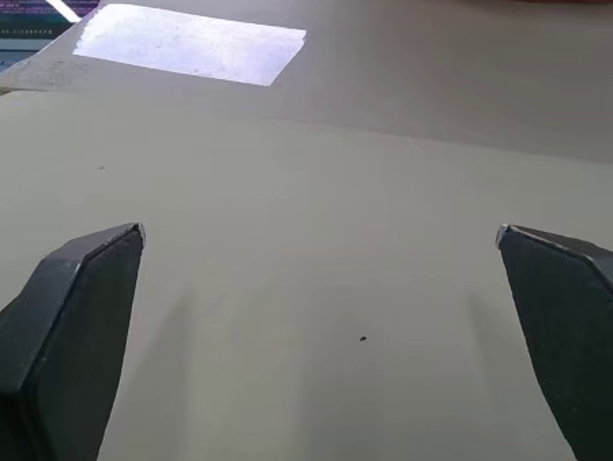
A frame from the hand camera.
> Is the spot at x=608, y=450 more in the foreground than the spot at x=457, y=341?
yes
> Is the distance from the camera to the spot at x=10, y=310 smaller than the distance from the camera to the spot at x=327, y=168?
yes
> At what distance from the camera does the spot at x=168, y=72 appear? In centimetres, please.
19.6
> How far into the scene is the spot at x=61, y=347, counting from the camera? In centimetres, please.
6.3
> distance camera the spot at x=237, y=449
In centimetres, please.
9.7
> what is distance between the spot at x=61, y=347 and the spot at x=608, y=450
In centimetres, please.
7.2
